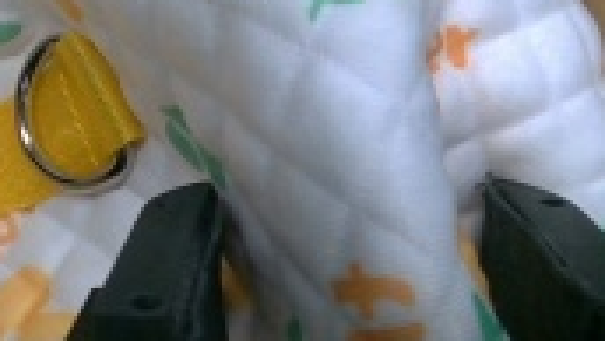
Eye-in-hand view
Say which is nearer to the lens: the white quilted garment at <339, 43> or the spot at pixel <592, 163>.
the white quilted garment at <339, 43>

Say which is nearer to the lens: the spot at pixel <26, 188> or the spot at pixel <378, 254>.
the spot at pixel <378, 254>

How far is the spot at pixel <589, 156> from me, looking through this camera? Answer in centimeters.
10 centimetres

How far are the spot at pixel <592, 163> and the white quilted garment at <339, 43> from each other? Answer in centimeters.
4 centimetres

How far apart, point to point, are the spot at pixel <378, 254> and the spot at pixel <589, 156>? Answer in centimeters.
4 centimetres

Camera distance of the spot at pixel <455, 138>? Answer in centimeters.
10 centimetres

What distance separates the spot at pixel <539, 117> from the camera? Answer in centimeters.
10 centimetres

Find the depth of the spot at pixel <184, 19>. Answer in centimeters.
8 centimetres

